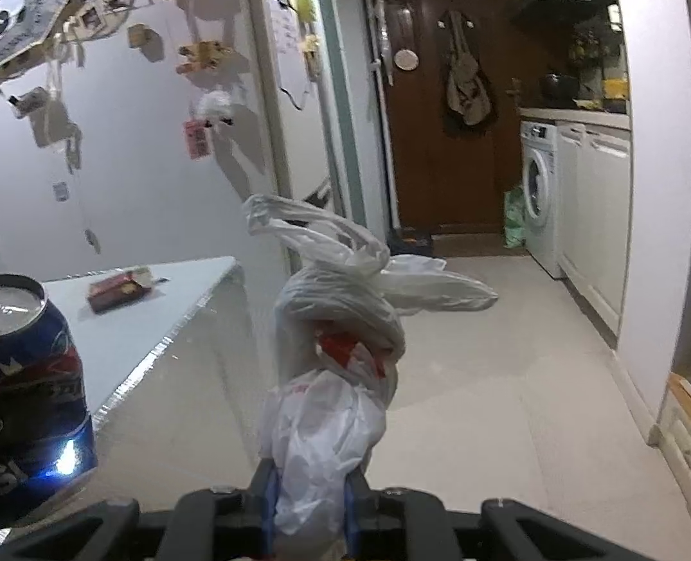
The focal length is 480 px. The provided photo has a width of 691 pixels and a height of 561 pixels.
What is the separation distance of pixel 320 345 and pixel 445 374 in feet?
5.294

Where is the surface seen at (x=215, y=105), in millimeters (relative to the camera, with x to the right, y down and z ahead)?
(-297, -422, 1055)

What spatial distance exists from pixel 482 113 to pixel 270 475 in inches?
125.29

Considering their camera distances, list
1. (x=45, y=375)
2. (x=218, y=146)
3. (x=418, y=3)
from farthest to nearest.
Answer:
(x=418, y=3)
(x=218, y=146)
(x=45, y=375)

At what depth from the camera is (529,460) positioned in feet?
3.984

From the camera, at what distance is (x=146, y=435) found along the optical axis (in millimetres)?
379

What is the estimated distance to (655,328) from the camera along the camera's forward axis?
1.215 meters

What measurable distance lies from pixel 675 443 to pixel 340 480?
4.418 ft

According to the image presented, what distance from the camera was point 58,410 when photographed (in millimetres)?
158

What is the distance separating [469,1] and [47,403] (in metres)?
3.341

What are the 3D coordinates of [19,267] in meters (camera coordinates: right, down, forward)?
(-1.096, -0.083, 1.355)

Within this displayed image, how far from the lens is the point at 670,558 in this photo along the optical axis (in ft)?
2.607

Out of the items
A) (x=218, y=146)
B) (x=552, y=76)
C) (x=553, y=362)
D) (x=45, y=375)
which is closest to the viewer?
(x=45, y=375)

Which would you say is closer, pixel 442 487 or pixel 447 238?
pixel 442 487

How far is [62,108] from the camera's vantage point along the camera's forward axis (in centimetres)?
114.9

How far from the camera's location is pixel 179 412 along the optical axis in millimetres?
439

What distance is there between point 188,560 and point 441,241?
10.366 ft

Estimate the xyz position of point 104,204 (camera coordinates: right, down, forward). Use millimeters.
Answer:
(-681, -239, 1240)

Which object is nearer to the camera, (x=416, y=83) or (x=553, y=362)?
(x=553, y=362)

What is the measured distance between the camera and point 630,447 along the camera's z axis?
118.2cm

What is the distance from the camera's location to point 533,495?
1083mm

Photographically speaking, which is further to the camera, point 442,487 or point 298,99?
point 298,99

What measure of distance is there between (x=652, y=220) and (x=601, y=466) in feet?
2.399
